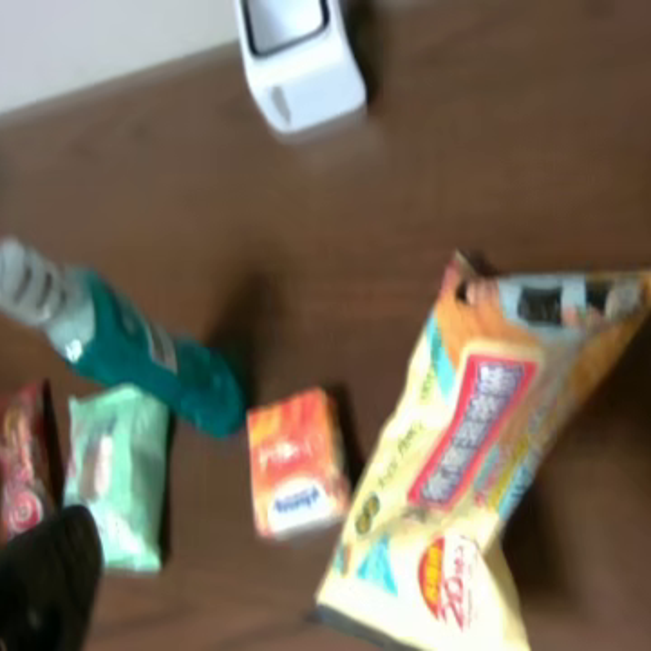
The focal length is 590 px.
Q: To move the blue Listerine bottle @ (120,351) toward the middle of the image, do I slide it left or right?
A: Right
Q: Should a hand pushing the blue Listerine bottle @ (120,351) toward the gripper rest on its left side, camera's view?
A: Yes
